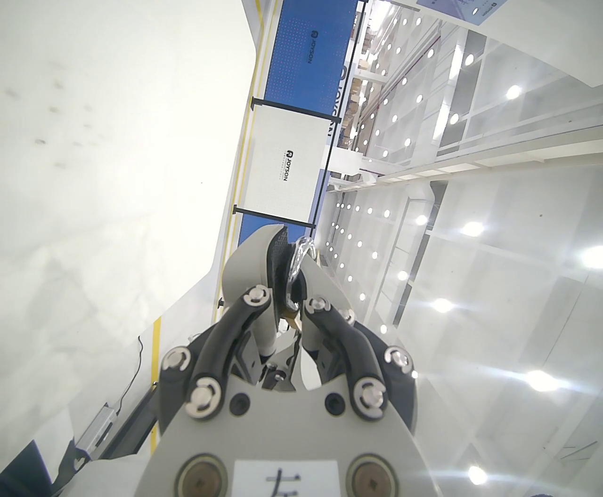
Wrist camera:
**How far does the spot at (458, 108) lie from the point of view of this shot? [meters]**
about 6.28 m

**From the camera, how far is the spot at (152, 50)? [meters]**
about 0.22 m

**How far is the spot at (393, 172) from me, looking through this camera? [meters]**
about 9.13 m

**I'd like the distance from the camera to the spot at (411, 339). [meters]**
about 7.36 m

**Which is nearer to the camera, would you say: the spot at (221, 54) or the spot at (114, 233)?**
the spot at (114, 233)

**How far would I have to move to get from the spot at (411, 339) to the spot at (114, 233) in a straight line? [meters]**
about 8.77 m

**Measure how far the spot at (458, 108) and the spot at (152, 50) are from each other. [meters]**
about 8.80 m

